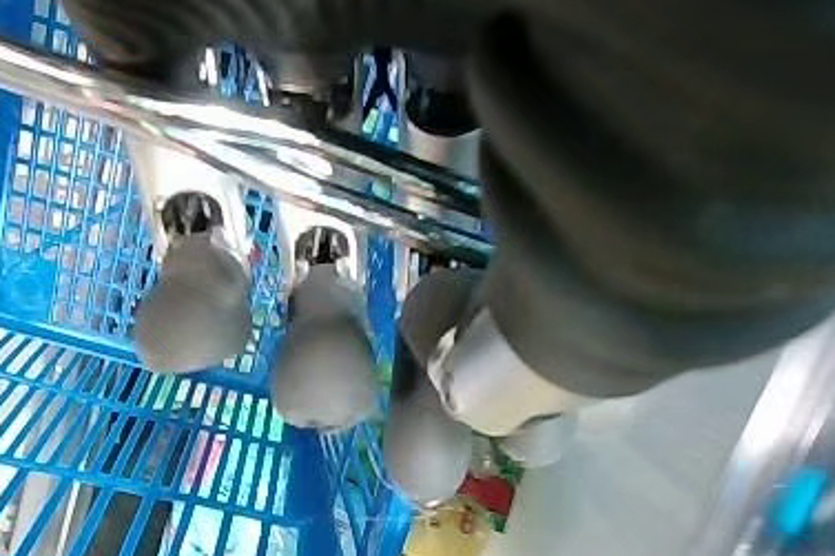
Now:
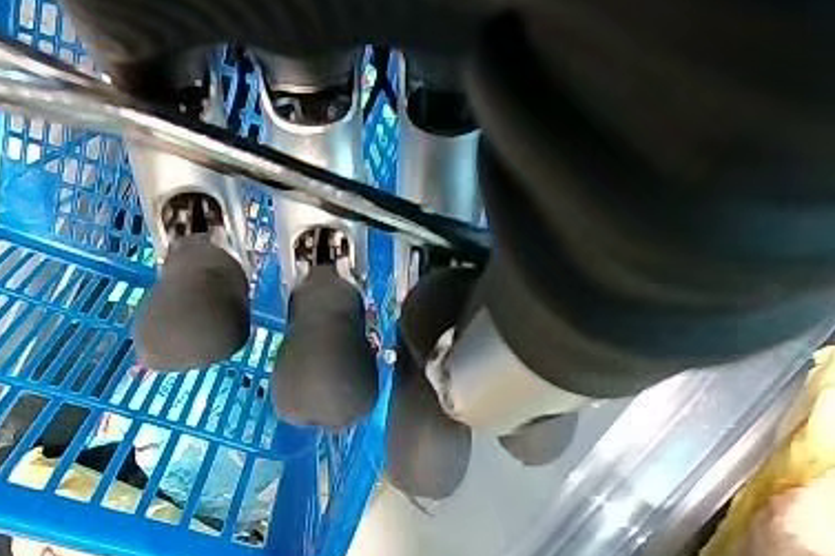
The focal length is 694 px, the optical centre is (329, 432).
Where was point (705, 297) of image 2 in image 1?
on the gripper
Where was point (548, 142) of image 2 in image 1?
on the gripper
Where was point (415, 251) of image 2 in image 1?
on the gripper
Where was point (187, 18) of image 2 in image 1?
on the gripper
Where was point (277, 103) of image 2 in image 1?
on the gripper
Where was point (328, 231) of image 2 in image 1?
on the gripper
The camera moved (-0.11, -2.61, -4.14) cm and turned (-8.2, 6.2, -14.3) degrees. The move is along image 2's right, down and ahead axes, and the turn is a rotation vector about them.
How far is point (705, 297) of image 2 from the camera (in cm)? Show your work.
In image 1: it moves with the camera, so can't triangulate
Depth by eye ≈ 6.5 cm
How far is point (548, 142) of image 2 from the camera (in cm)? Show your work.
In image 1: it moves with the camera, so can't triangulate
Depth by eye ≈ 6.1 cm
